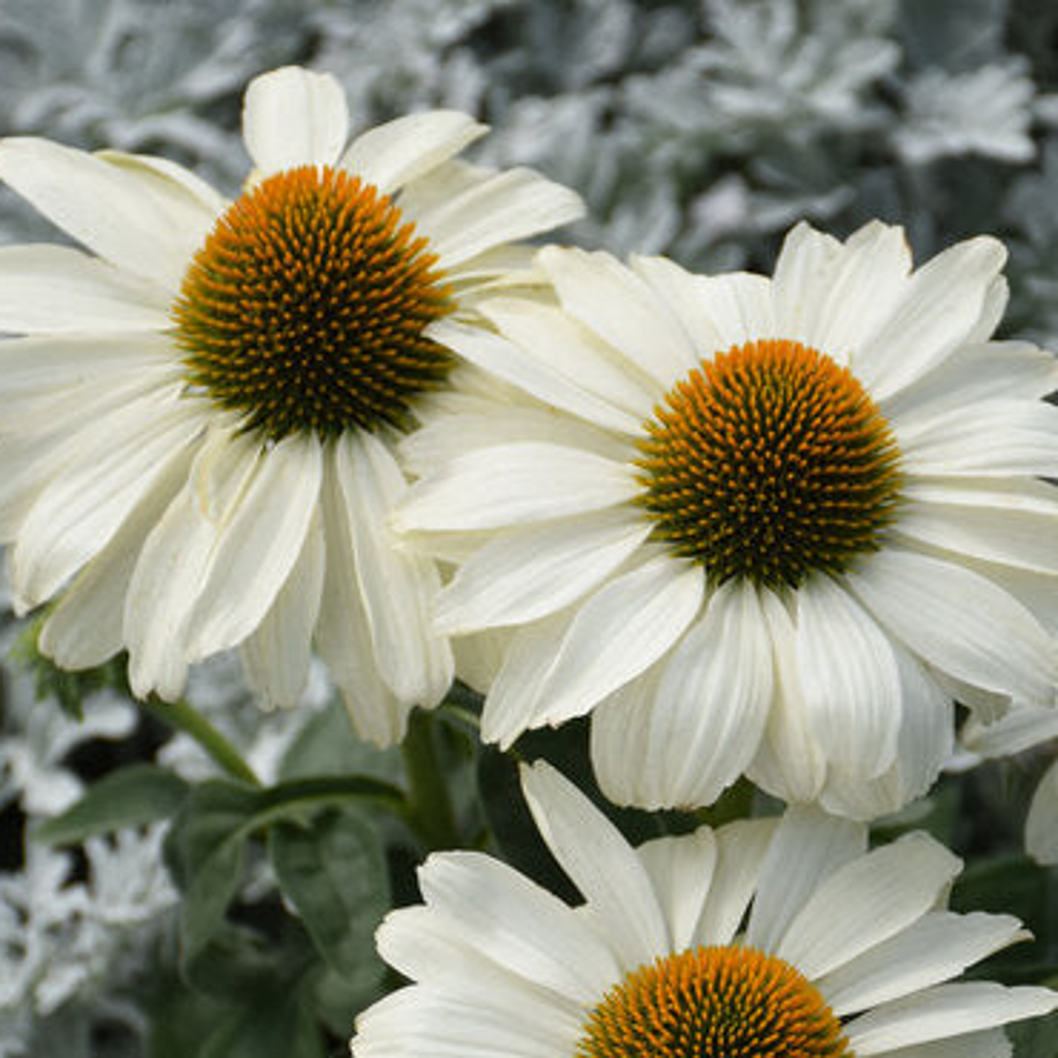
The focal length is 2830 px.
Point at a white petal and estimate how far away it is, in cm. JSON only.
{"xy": [390, 573], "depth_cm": 35.5}
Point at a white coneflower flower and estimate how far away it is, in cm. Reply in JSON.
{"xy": [764, 516], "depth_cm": 35.0}
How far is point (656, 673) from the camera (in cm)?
33.9
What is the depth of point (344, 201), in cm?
37.2
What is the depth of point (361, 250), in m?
0.37
